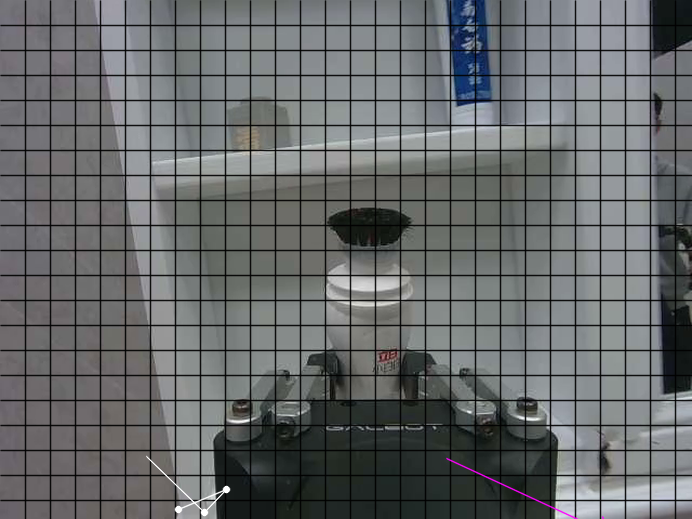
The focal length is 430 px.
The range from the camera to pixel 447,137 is 25.6 centimeters.
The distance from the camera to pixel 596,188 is 24.8 centimeters.
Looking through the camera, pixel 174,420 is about 26.0 centimeters away.
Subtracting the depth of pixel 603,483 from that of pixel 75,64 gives 5.2 centimeters.
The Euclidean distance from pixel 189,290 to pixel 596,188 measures 26.3 centimeters.
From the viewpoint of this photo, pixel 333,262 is 34.5 centimeters away.
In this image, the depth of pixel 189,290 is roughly 28.8 centimeters.
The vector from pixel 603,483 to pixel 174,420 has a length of 27.4 centimeters.
